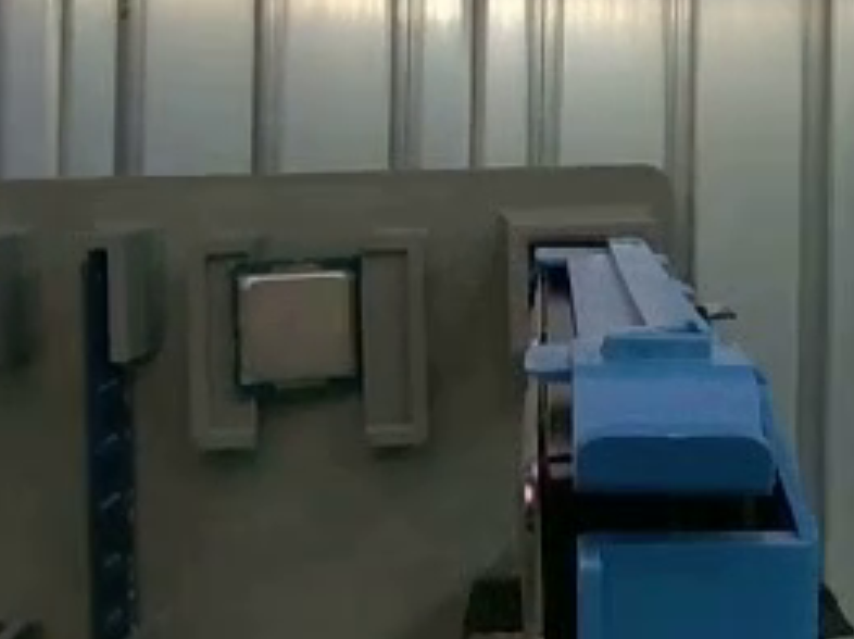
Which half of a mirrored copy of this photo contains the small chip at (298, 324), left or right?
Answer: Right.
Scanning this image right to left, as in Arabic, would you reach the small chip at (298, 324) before or after the centre?
Answer: After.
